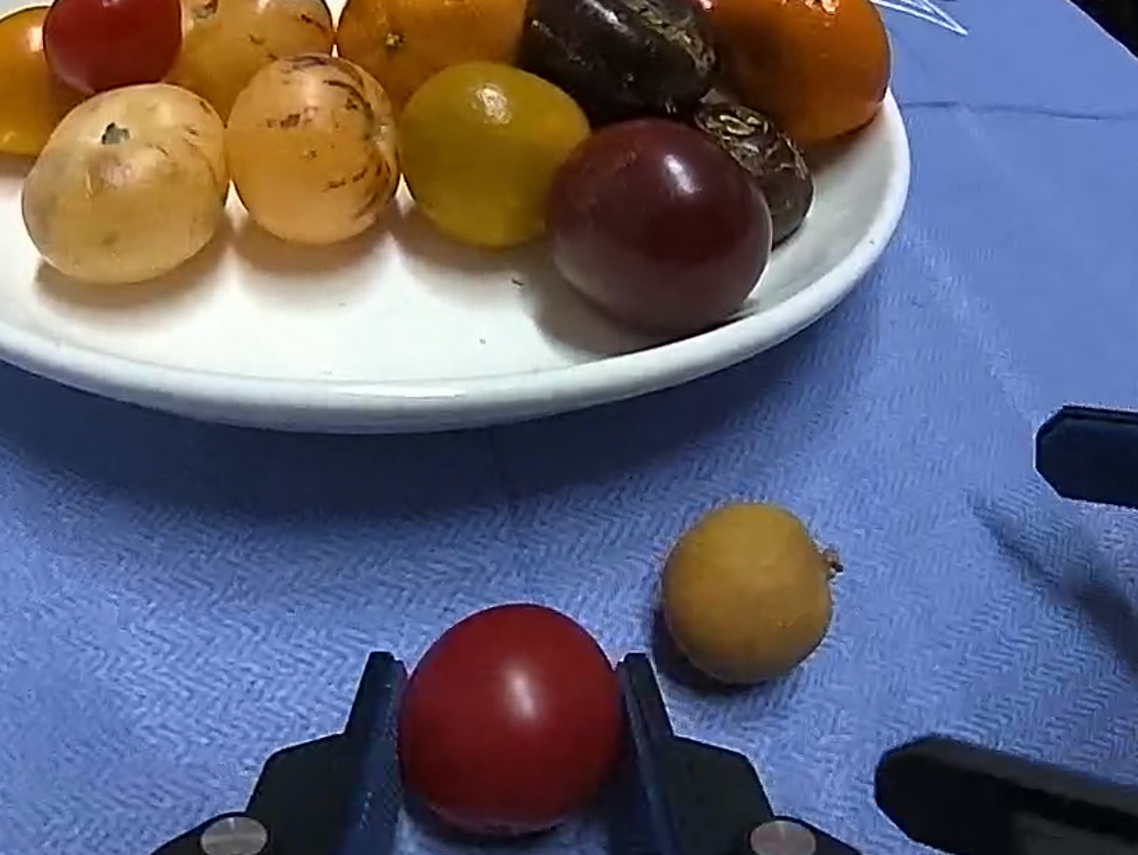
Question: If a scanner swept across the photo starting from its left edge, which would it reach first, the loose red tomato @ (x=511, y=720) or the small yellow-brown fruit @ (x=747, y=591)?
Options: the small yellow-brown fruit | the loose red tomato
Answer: the loose red tomato

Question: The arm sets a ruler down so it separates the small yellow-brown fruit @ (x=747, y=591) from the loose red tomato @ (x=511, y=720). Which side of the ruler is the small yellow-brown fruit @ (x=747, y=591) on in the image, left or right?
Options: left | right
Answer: right

